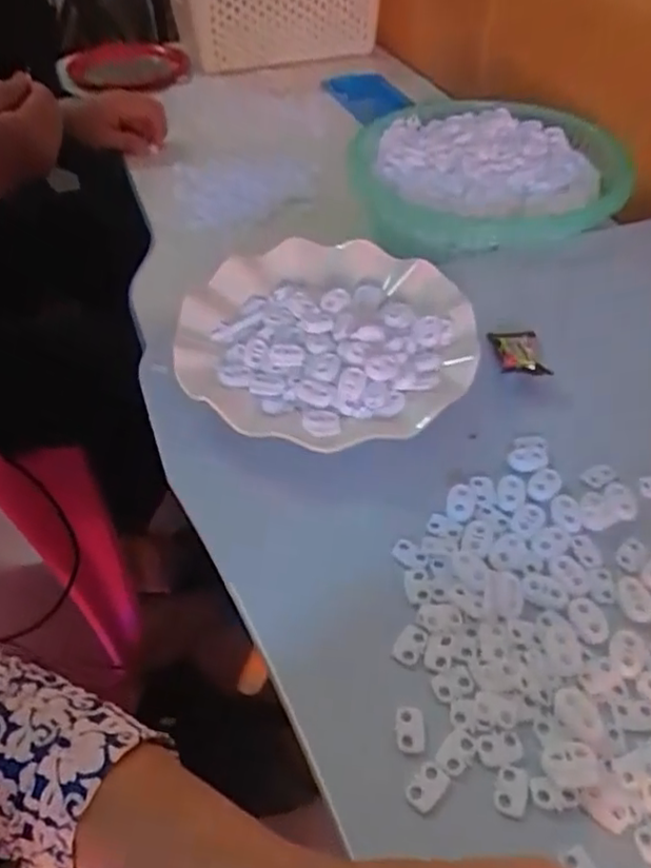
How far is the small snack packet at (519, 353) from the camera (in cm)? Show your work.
Opposite edges: (487, 334), (552, 374)
Actual span: about 4.9 cm
Span in the image = sqrt((552 - 487)^2 + (374 - 334)^2) = 76 px
Focal length: about 680 px
Depth = focal length * actual span / span in the image = 680 * 4.9 / 76 = 43.8 cm
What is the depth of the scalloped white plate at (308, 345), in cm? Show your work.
Opposite edges: (173, 345), (479, 345)
Actual span: about 19.1 cm
Span in the image = 479 - 173 = 306 px
Depth = focal length * actual span / span in the image = 680 * 19.1 / 306 = 42.4 cm
